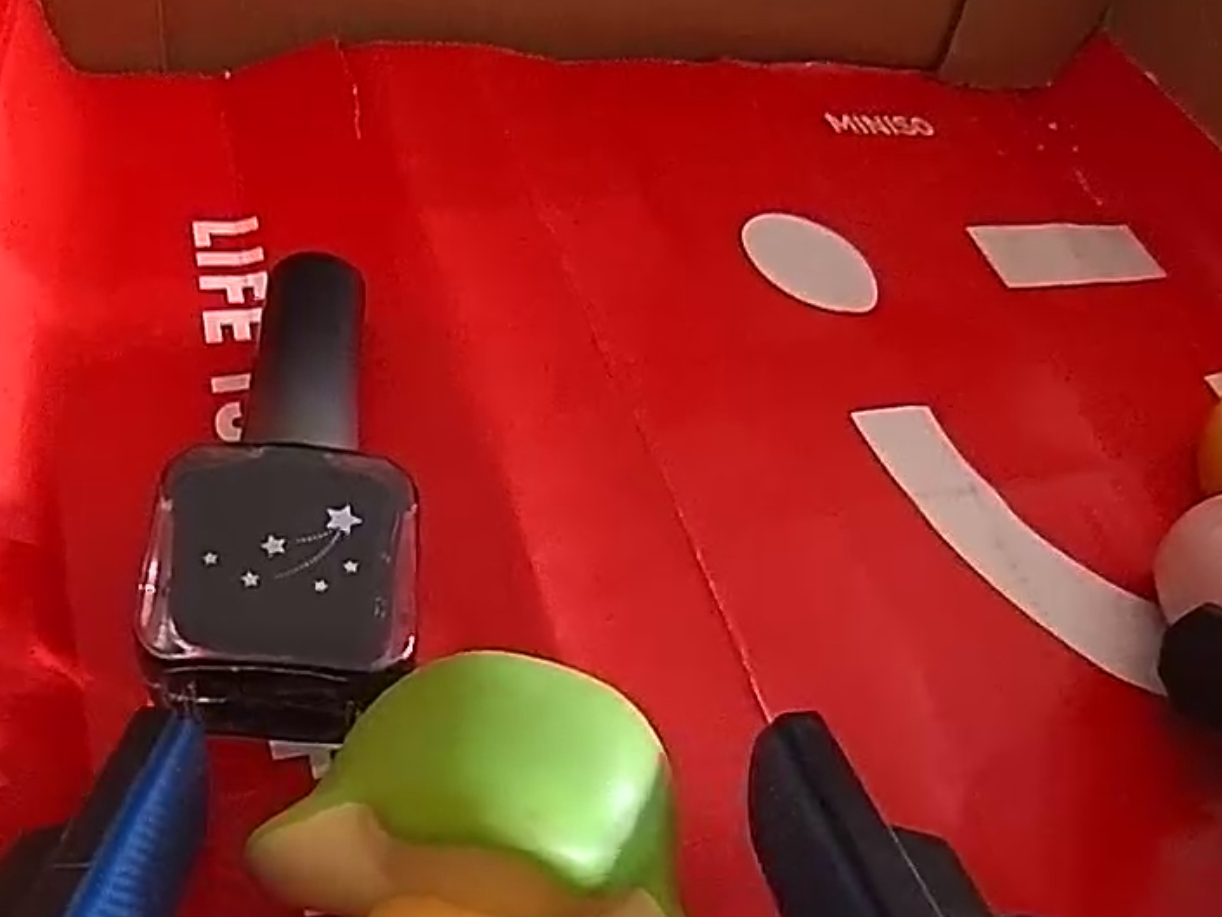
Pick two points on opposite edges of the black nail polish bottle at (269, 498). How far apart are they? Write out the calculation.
Physical span ≈ 3.3 cm
Endpoints: (158, 498), (415, 498)
Apparent span = 415 - 158 = 257 px
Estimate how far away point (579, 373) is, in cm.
17.9
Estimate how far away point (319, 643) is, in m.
0.12
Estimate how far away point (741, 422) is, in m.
0.18
